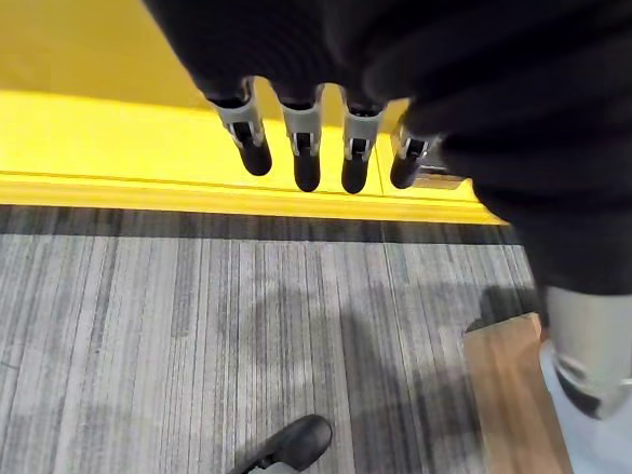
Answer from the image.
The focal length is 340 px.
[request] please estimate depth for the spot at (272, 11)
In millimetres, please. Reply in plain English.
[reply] Maybe 64 millimetres.
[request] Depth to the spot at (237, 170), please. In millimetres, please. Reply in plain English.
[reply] Looks like 474 millimetres.
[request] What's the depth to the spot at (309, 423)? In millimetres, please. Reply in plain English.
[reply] Maybe 505 millimetres.
